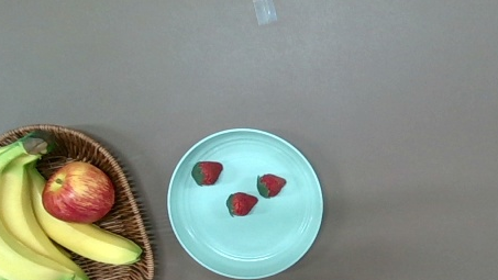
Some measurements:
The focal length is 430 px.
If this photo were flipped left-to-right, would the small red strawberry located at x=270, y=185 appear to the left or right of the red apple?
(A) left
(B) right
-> A
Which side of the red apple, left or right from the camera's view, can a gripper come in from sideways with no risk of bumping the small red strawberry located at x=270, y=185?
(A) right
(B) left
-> B
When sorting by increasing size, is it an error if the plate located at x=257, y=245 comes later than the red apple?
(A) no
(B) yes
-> A
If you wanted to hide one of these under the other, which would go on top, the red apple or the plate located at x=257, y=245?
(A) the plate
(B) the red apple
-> A
